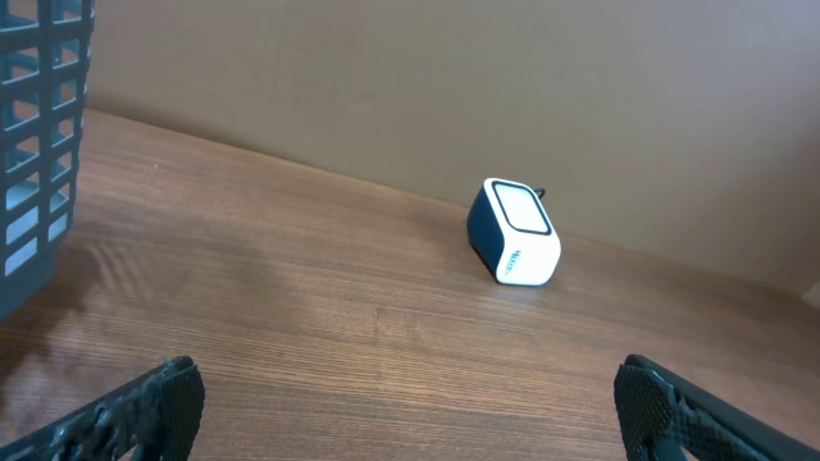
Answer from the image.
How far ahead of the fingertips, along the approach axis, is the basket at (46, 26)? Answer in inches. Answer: About 6.1 in.
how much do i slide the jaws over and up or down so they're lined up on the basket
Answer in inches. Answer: That's 7.0 in left and 2.9 in up.
